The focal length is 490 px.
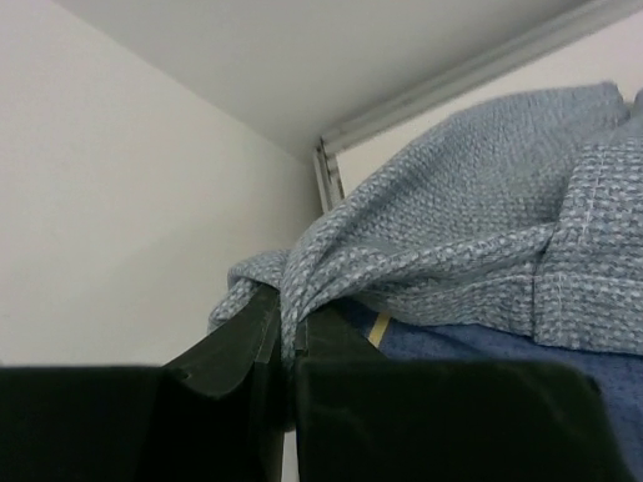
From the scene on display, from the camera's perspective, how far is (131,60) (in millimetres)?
598

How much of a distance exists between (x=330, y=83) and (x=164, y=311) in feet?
1.335

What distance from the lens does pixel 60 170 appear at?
468 millimetres

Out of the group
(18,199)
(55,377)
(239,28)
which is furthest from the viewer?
(239,28)

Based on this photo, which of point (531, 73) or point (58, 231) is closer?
point (58, 231)

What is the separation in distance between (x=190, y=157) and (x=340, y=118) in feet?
0.898

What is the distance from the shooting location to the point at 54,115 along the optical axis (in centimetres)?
47.9

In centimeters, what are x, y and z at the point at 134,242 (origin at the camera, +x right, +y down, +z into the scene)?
(-20.0, 0.2, 51.7)

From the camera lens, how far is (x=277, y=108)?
0.750 m

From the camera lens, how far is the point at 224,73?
66.3 cm

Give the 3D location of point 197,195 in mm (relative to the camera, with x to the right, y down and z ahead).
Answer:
(-160, -59, 628)

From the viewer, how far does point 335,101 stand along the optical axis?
75.7cm

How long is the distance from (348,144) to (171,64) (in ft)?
0.980

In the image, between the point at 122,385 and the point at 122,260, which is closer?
the point at 122,385

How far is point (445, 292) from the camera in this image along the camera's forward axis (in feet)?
0.534

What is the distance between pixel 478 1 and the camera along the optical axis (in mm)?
613

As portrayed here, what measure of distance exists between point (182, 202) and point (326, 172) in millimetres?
286

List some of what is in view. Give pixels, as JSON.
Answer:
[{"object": "pillowcase", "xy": [472, 235]}]
